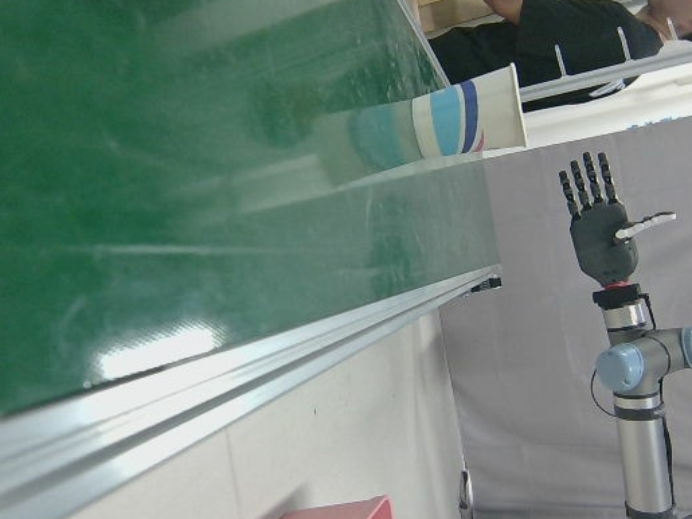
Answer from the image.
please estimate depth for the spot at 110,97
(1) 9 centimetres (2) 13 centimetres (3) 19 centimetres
2
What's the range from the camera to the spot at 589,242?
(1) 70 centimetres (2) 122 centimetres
2
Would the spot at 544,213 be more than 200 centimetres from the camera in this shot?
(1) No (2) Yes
1
